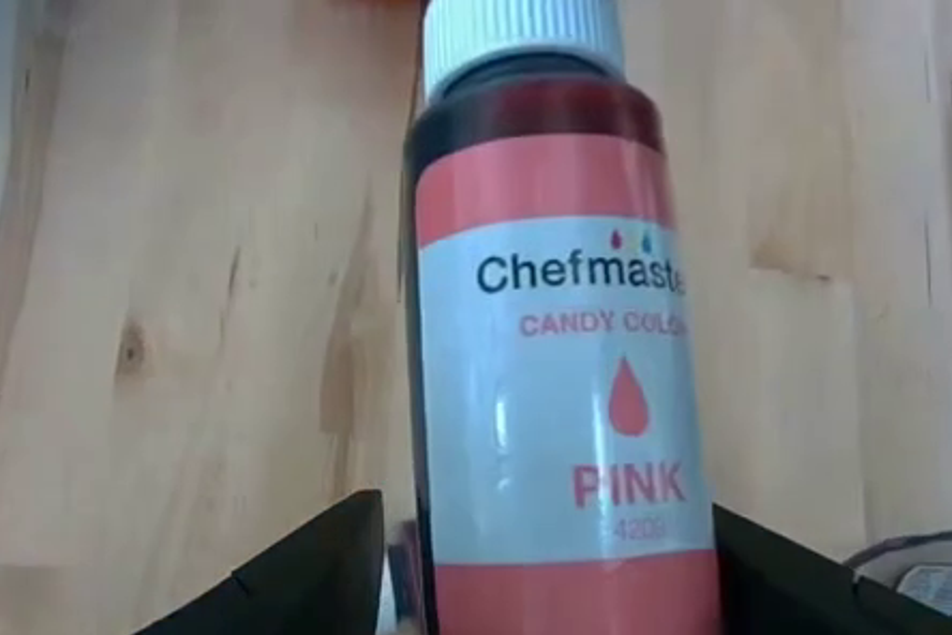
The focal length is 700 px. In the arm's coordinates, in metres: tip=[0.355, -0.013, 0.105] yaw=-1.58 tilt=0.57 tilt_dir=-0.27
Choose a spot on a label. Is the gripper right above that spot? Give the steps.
Label: pixel (582, 408)
Spot straight below the gripper: (525, 513)
Gap right in the image ≈ -0.004 m
Gap up in the image ≈ 0.010 m
Image right, in the arm's axes = (cos(yaw), sin(yaw)) = (cos(-1.58), sin(-1.58)) = (-0.009, -1.000)
Image up, in the arm's axes = (-sin(yaw), cos(yaw)) = (1.000, -0.009)
Move = gap right × image right + gap up × image up = -0.004 × (-0.009, -1.000) + 0.010 × (1.000, -0.009) = (0.010, 0.004) m
Target = tip + move = (0.355, -0.013) + (0.010, 0.004) = (0.365, -0.009) m
Distance to move = √(0.010² + 0.004²) = 0.011 m
Lined up (within 0.02 m)? 0.011 < 0.02, so yes
